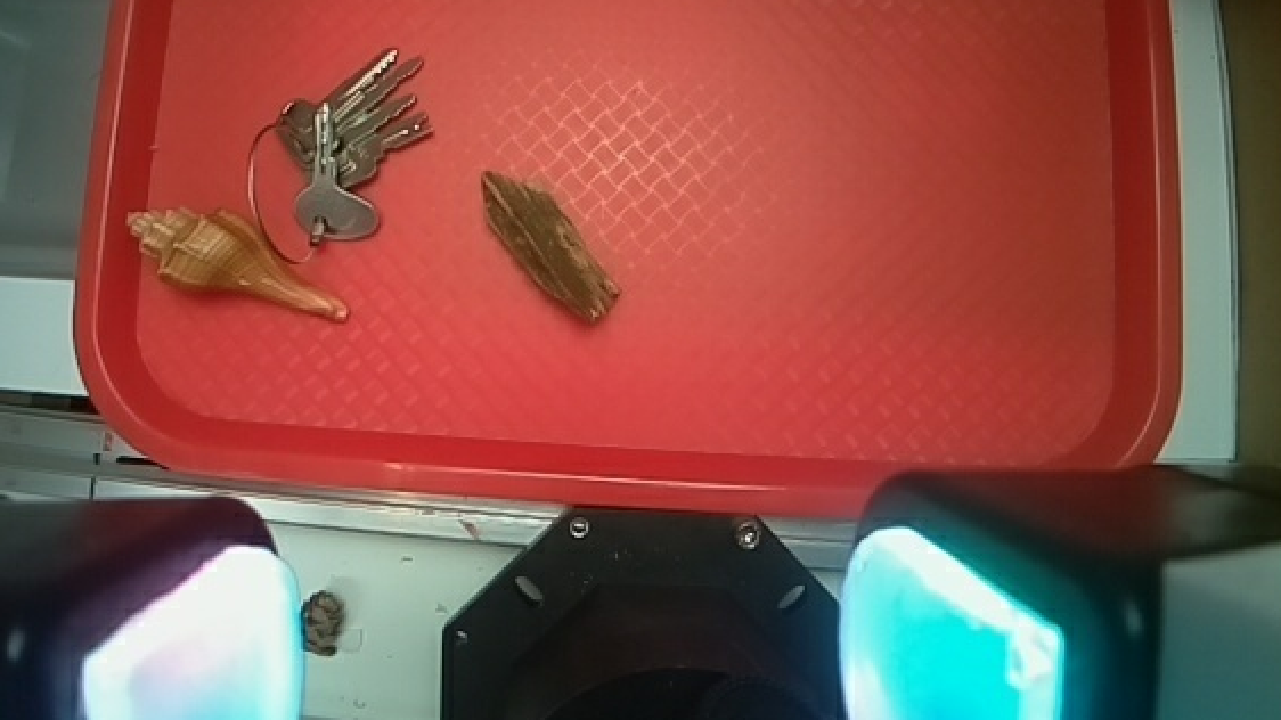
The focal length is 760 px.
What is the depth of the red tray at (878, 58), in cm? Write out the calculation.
Actual size ~ 42.0 cm
Edge pixels: (104, 90), (1174, 141)
Size in the image = sqrt((1174 - 104)**2 + (141 - 90)**2) = 1071 px
Depth = focal length * actual size / size in the image = 760 * 42.0 / 1071 = 29.8 cm
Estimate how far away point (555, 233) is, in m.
0.276
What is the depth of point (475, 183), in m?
0.295
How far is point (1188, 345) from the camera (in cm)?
28.1
